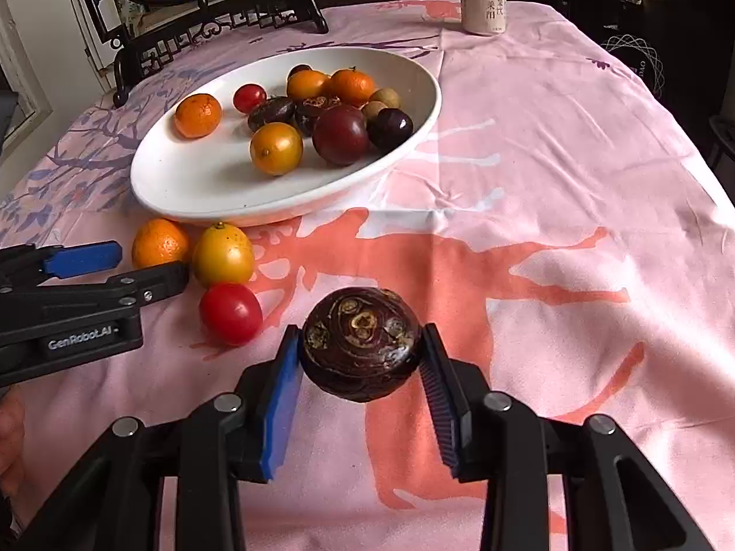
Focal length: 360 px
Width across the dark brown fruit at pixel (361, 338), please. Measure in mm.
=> 37 millimeters
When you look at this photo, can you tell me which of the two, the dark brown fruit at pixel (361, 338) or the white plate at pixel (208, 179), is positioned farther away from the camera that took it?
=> the white plate
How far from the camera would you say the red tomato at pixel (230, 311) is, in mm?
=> 159 millimeters
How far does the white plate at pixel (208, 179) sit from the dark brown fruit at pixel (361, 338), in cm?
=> 21.1 centimeters
